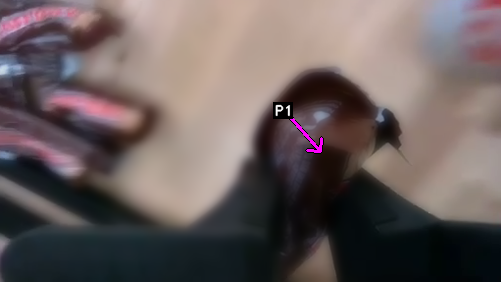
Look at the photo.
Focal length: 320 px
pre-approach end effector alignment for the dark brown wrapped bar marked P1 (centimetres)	0.1 to the right; 2.1 up
